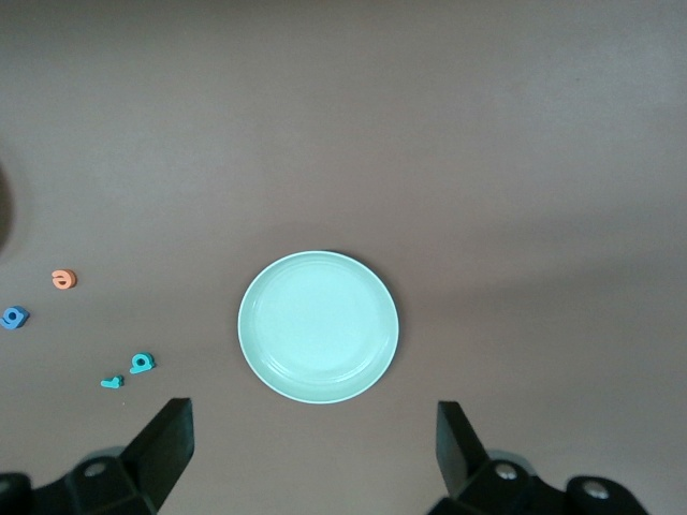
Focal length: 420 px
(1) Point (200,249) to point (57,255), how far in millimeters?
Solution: Somewhere around 191 mm.
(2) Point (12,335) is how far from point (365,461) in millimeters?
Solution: roughly 512 mm
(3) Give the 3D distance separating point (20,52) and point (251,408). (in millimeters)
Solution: Roughly 522 mm.
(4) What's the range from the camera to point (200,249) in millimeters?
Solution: Somewhere near 524 mm.
